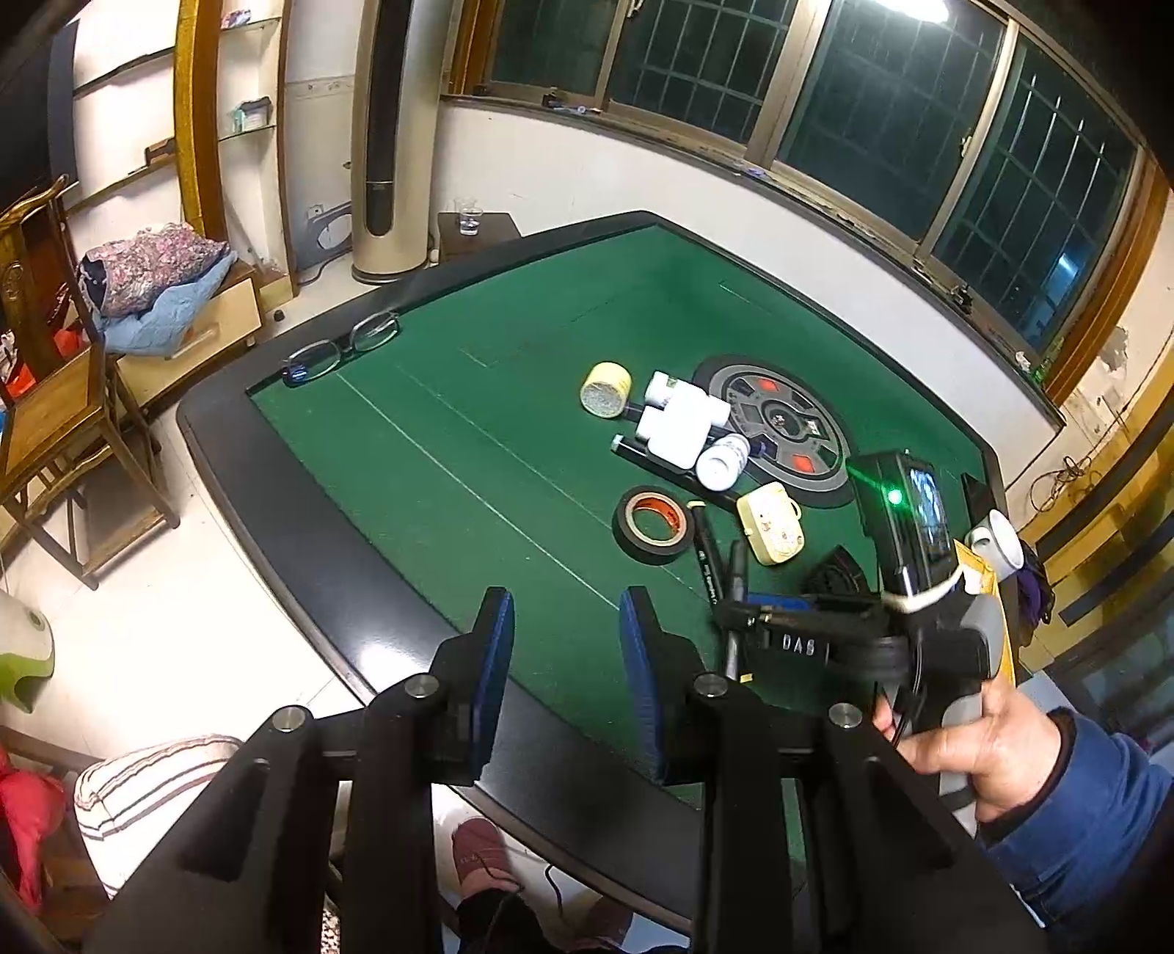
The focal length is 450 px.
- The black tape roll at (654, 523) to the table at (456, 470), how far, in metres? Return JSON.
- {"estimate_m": 0.156}
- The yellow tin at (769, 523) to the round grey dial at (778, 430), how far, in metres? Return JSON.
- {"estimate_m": 0.166}
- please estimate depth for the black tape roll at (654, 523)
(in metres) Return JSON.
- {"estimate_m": 0.342}
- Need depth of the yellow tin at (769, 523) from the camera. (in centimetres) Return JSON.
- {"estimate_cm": 32.6}
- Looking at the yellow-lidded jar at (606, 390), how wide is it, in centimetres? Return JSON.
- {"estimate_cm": 4.2}
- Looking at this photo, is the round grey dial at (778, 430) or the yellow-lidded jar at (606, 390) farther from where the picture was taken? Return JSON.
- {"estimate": "round grey dial"}
